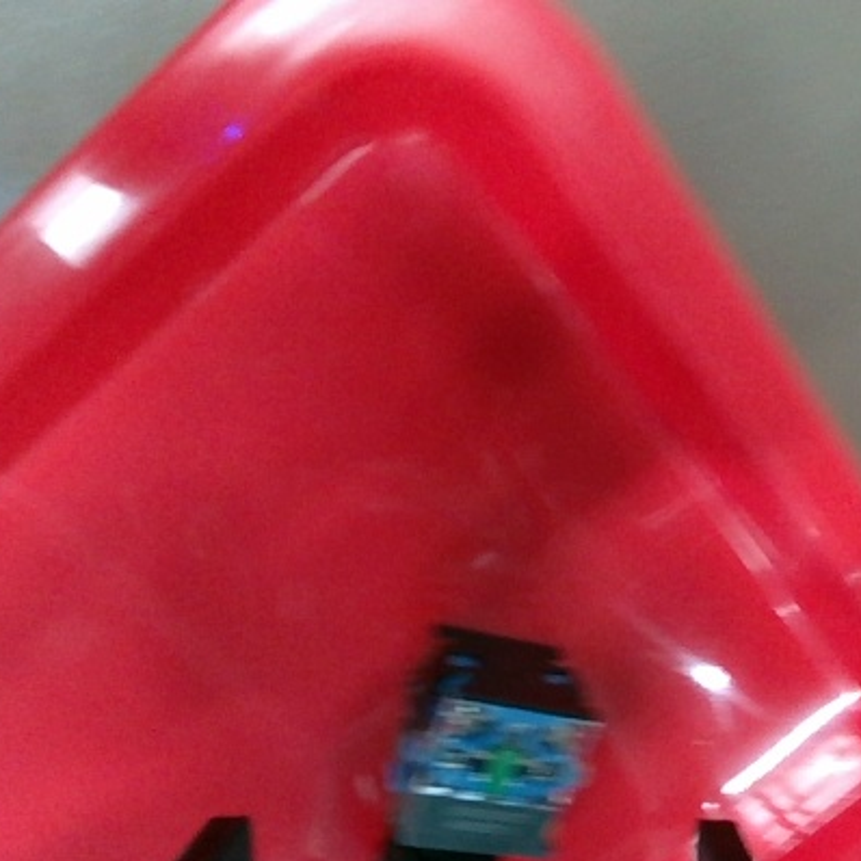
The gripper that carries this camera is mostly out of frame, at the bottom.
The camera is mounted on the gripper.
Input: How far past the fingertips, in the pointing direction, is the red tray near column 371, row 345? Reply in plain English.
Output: Ignoring sideways offset, the red tray near column 371, row 345 is ahead of the fingertips along the tool axis by 0.9 centimeters.
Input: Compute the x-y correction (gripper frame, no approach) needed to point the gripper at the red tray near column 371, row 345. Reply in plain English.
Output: The sideways and vertical offset from the gripper's axis to the red tray near column 371, row 345 is 2.1 centimeters left and 9.8 centimeters up.
